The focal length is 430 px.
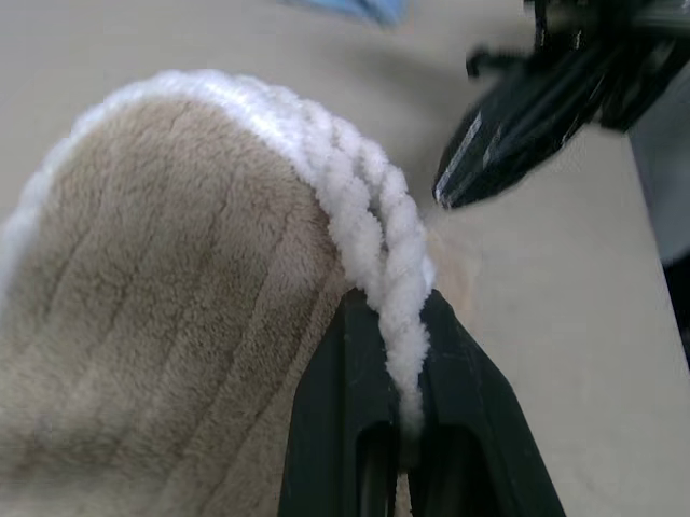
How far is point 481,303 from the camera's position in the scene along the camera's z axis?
0.580 ft

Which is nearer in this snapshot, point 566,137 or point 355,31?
point 566,137

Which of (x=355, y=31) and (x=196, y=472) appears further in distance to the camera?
(x=355, y=31)

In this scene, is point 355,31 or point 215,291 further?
point 355,31

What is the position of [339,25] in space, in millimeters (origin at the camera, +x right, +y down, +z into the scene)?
(-4, -169, 304)

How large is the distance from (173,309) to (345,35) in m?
0.268

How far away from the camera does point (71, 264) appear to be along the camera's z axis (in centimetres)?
8.8

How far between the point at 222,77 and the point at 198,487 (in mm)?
89

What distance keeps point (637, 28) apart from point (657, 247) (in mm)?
115

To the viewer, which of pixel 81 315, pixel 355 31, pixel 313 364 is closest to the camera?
pixel 313 364

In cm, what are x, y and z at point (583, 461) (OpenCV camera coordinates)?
(8.2, 7.0, 14.4)

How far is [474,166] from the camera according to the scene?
5.29 inches

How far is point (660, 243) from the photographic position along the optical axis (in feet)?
0.676

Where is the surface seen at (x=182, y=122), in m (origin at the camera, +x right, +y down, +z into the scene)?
(-0.034, -0.029, 0.089)

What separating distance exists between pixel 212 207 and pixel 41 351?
0.160ft

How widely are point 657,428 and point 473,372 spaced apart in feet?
0.453

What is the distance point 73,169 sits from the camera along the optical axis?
8.6 cm

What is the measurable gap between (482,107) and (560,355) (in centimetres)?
10.1

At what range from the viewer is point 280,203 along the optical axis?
0.090 m

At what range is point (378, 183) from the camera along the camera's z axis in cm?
8.6

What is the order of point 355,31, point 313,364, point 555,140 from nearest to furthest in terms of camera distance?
point 313,364, point 555,140, point 355,31

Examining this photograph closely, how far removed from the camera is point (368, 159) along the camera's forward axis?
0.088m

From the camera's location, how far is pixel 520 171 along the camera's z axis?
0.138m
